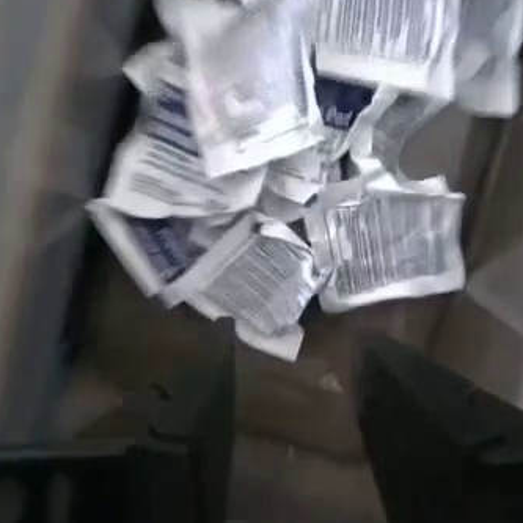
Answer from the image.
Tapping the white printed packet @ <382, 223> on its left edge sends it which way, toward the centre or away from the centre of the image?
away from the centre

Would pulling the white printed packet @ <382, 223> to the left bring it closer to the centre of the photo?
yes

